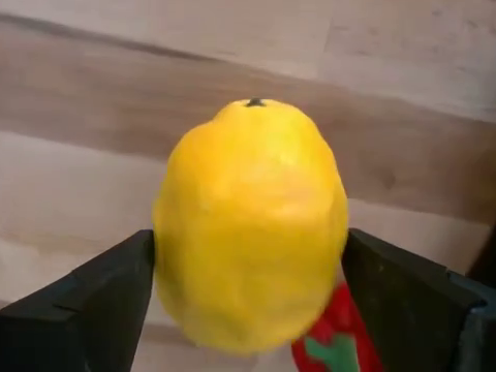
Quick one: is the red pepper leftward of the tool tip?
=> No
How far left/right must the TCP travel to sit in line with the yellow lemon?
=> Left 0.004 meters
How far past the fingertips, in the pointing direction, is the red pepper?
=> Approximately 0.015 meters
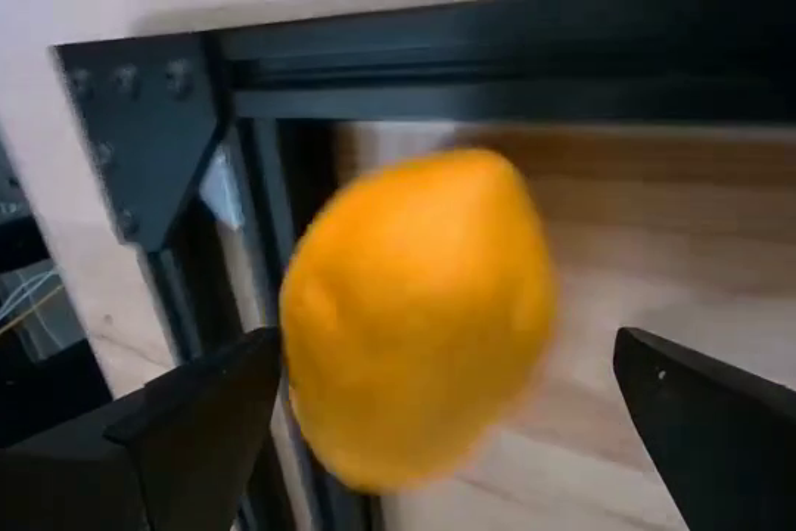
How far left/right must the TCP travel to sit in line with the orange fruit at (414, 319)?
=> Left 0.009 meters
